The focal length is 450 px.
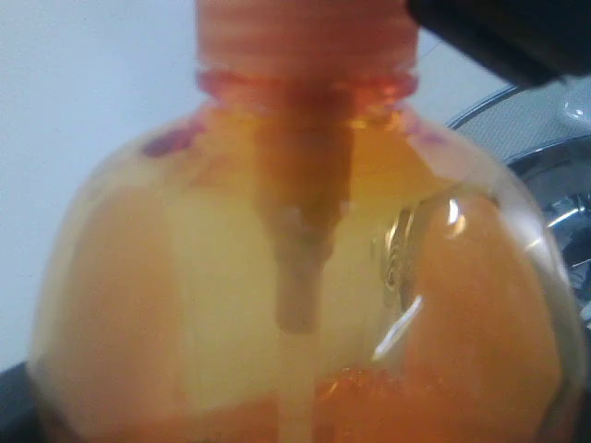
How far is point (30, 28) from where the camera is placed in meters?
0.340

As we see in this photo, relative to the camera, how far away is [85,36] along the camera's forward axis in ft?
1.169

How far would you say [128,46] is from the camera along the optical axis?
37.1 centimetres

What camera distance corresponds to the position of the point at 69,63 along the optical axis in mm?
353

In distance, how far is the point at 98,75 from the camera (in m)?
0.363

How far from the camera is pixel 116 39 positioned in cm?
36.6

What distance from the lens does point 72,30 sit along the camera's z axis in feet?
1.155

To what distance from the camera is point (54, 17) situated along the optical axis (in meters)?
0.346

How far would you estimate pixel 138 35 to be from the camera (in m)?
0.373
